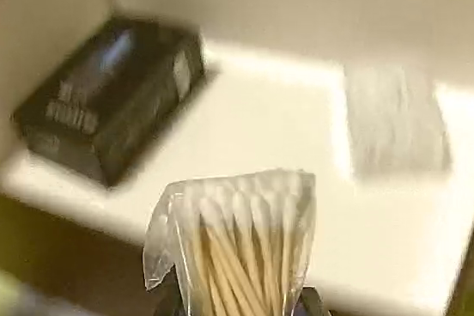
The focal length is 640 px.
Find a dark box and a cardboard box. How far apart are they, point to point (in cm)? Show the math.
Dark box: pixel (100, 110), depth ≈ 41.4 cm
Cardboard box: pixel (282, 9), depth ≈ 45.3 cm
Gap across the image ≈ 14.2 cm
Depth gap = 45.3 − 41.4 = 3.9 cm
Straight-line distance = √(gap across the image² + depth gap²) = √(14.2² + 3.9²) = 14.7 cm
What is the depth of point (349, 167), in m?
0.404
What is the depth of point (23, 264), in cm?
34.8
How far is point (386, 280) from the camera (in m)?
0.346
